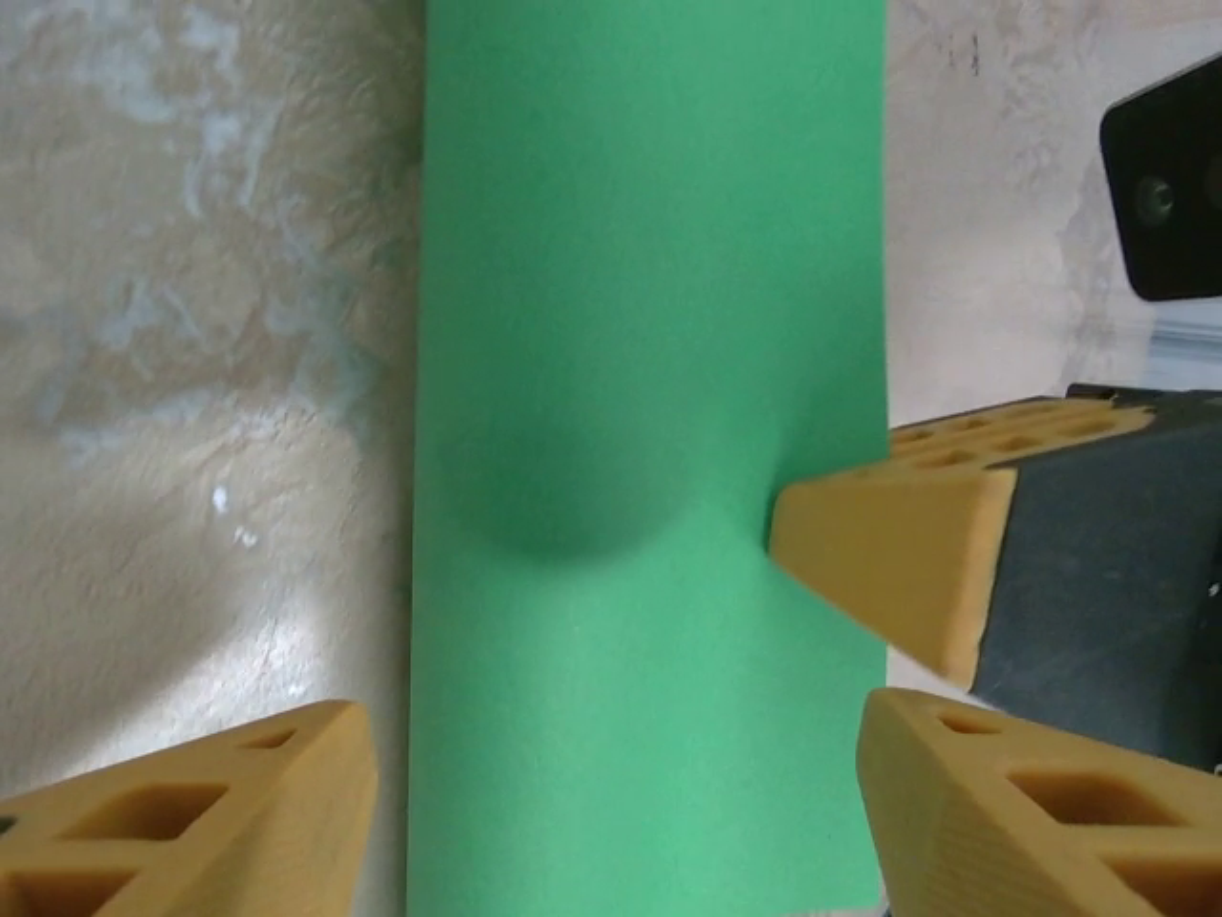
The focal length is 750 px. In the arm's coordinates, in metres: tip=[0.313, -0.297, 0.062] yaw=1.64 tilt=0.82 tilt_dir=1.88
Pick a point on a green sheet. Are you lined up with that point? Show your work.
Green sheet: at (652, 285)
Going straight down, the gripper lands at: (470, 641)
Error right in the picture ≈ 0.029 m
Error up in the picture ≈ 0.052 m
Picture right, in the arm's axes = (cos(yaw), sin(yaw)) = (cos(1.64), sin(1.64)) = (-0.069, 0.998)
Picture up, in the arm's axes = (-sin(yaw), cos(yaw)) = (-0.998, -0.069)
Move = error right × picture right + error up × picture up = 0.029 × (-0.069, 0.998) + 0.052 × (-0.998, -0.069) = (-0.054, 0.025) m
New position = tip + move = (0.313, -0.297) + (-0.054, 0.025) = (0.259, -0.272) m
Length of the move = √((-0.054)² + 0.025²) = 0.060 m
Lined up (within 0.02 m)? 0.060 ≥ 0.02, so no
